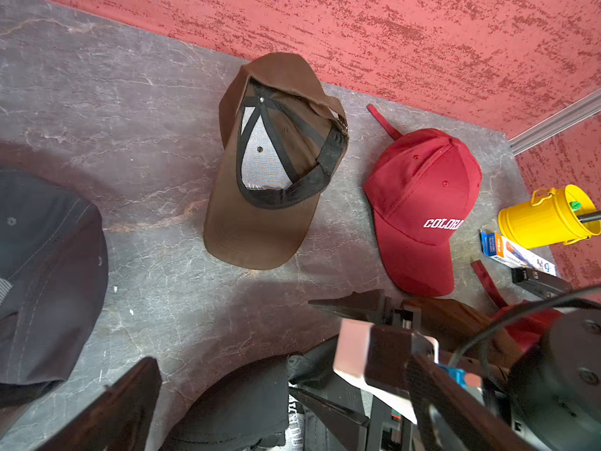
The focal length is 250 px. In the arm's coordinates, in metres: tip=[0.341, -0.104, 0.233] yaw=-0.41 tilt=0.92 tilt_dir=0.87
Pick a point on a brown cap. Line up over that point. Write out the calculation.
Brown cap: pixel (284, 135)
Where the gripper would land: (215, 346)
Error right in the picture ≈ 0.074 m
Error up in the picture ≈ 0.278 m
Picture right, in the arm's axes = (cos(yaw), sin(yaw)) = (cos(-0.41), sin(-0.41)) = (0.917, -0.399)
Picture up, in the arm's axes = (-sin(yaw), cos(yaw)) = (0.399, 0.917)
Move = error right * picture right + error up * picture up = 0.074 * (0.917, -0.399) + 0.278 * (0.399, 0.917) = (0.179, 0.225) m
Target = tip + move = (0.341, -0.104) + (0.179, 0.225) = (0.520, 0.121) m
Length of the move = sqrt(0.179^2 + 0.225^2) = 0.288 m
Lined up to begin with (within 0.02 m)? 0.288 >= 0.02, so no
